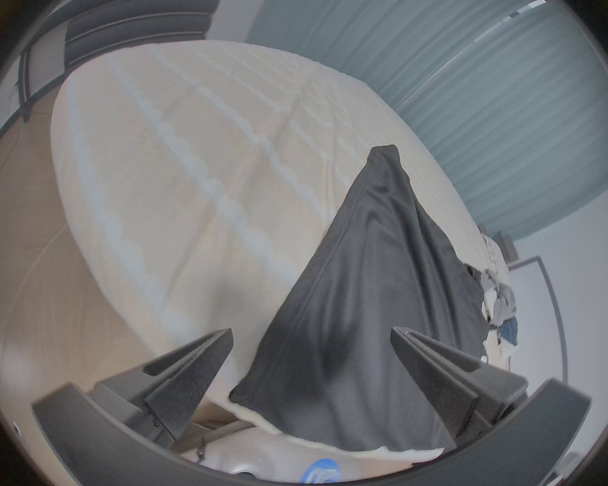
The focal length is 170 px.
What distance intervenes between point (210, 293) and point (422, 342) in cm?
11.8

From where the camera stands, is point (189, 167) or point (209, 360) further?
point (189, 167)

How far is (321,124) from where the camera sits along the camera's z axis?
24.0 cm

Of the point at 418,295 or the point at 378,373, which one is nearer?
the point at 378,373

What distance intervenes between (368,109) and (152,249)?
66.2 cm

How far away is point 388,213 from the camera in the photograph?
0.22m

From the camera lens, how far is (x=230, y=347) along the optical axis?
88 millimetres

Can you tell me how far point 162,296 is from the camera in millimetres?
85

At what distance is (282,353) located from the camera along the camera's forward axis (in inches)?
4.00

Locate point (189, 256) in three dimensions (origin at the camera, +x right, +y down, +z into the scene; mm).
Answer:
(-72, 8, 99)

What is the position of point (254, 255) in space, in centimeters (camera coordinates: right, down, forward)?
(-3.5, 0.9, 12.0)

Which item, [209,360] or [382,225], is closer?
[209,360]

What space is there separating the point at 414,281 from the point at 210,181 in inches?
9.51

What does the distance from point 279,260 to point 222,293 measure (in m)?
0.05

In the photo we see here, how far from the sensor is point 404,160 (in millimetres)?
397

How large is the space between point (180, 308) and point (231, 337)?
0.04 metres

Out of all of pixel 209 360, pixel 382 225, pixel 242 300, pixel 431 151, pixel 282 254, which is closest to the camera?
pixel 209 360

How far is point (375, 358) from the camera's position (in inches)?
4.92

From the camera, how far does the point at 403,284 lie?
17.8 centimetres

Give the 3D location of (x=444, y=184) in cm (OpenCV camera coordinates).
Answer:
(67.7, -28.7, 67.2)

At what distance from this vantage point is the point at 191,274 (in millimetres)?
96

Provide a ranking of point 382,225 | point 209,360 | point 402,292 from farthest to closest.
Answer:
point 382,225 → point 402,292 → point 209,360

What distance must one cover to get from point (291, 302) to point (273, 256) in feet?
0.12
